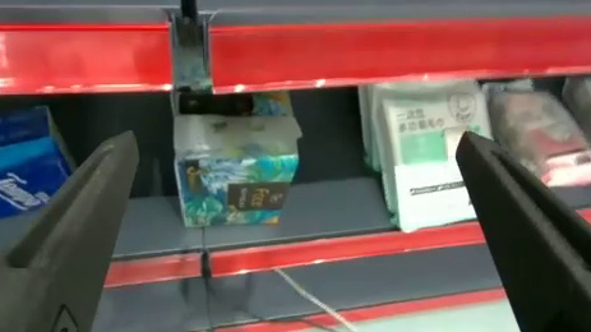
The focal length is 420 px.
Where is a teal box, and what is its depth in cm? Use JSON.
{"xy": [236, 150], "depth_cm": 45.2}
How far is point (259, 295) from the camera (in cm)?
94.3
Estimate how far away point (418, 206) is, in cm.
63.0
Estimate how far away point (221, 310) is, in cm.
92.0
